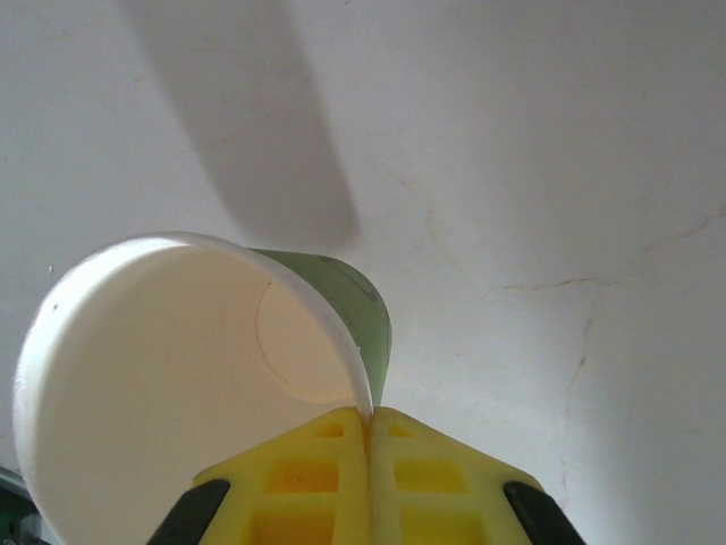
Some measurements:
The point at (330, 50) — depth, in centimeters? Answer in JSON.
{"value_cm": 19.3}

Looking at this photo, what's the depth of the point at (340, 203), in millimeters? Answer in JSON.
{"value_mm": 205}

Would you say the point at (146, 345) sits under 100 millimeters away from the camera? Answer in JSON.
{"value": false}

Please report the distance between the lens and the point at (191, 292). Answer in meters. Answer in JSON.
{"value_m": 0.143}

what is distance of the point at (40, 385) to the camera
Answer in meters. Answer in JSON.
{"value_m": 0.108}

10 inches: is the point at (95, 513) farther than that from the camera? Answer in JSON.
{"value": false}

